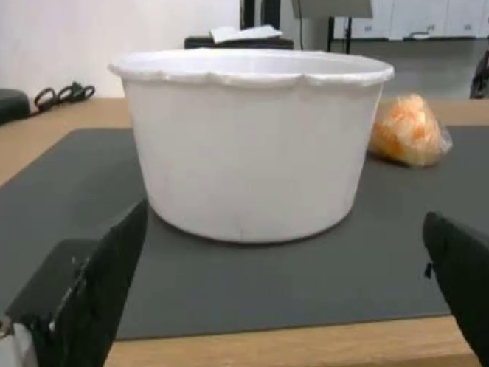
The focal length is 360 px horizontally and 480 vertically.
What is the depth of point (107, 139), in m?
0.495
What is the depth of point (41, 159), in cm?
42.0
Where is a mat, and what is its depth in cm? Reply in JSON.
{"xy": [13, 221], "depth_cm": 29.6}
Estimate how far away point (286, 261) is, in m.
0.263
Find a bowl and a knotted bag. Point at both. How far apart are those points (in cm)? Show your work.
Bowl: pixel (249, 140), depth ≈ 23.4 cm
Knotted bag: pixel (410, 131), depth ≈ 40.6 cm
Difference in the image plane ≈ 18.3 cm
Depth difference = 40.6 - 23.4 = 17.2 cm
Total distance = sqrt(difference in the image plane^2 + depth difference^2) = sqrt(18.3^2 + 17.2^2) = 25.1 cm
